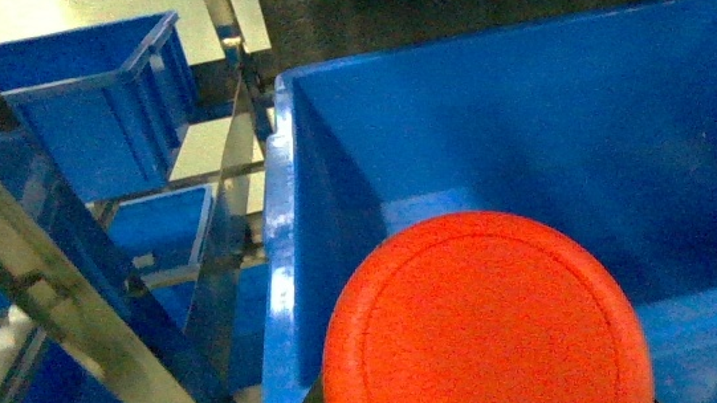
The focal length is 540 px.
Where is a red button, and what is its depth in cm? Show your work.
Location: (489, 347)
Edge pixels: (324, 353), (648, 353)
Span in the image = 648 - 324 = 324 px
Actual span: about 3.9 cm
Distance from the camera = focal length * actual span / span in the image = 540 * 3.9 / 324 = 6.5 cm
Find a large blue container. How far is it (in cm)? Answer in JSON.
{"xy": [282, 260], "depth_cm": 29.1}
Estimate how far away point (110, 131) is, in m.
0.673
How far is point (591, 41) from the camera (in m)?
0.511
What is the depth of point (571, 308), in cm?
6.3
